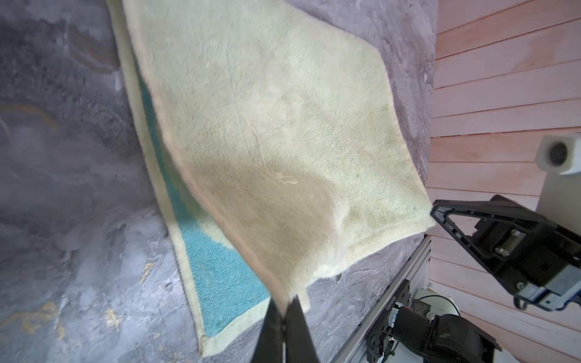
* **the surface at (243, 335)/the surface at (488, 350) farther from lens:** the surface at (488, 350)
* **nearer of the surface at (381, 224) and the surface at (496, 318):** the surface at (381, 224)
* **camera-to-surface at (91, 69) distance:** 101 mm
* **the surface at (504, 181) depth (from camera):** 494 mm
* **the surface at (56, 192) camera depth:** 97 mm
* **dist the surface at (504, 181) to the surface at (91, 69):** 745 mm
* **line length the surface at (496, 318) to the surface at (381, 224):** 670 mm
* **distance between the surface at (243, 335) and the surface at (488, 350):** 421 mm
